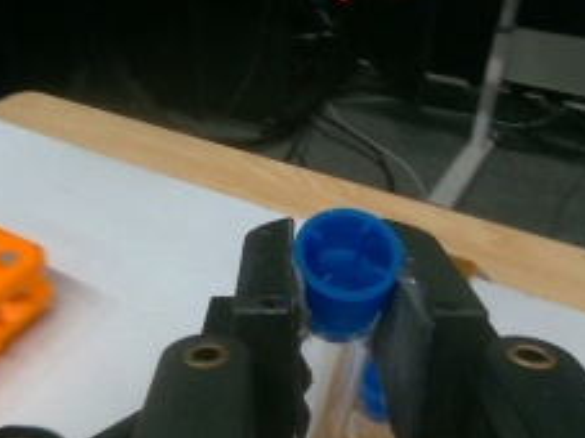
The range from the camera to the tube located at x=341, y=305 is 8.1cm.
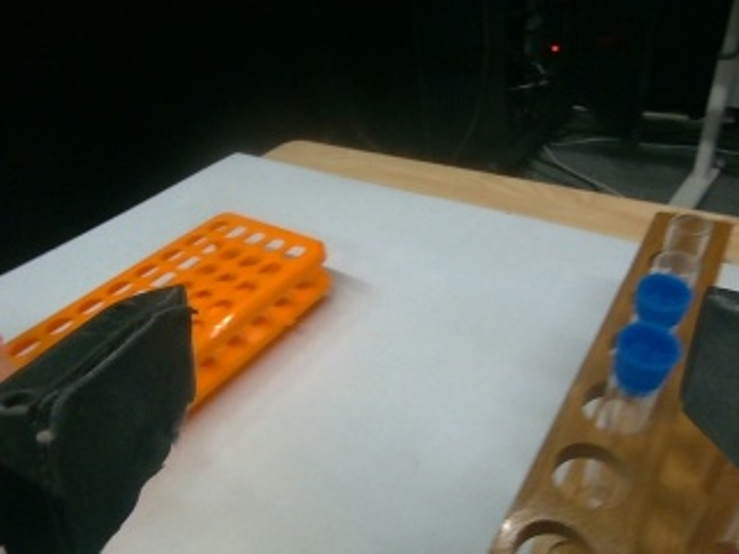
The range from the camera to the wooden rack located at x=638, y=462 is 15.3cm.
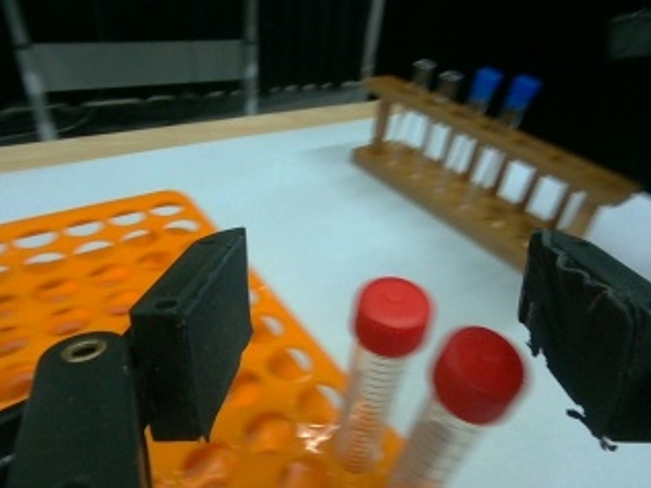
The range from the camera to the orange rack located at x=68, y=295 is 20.3cm.
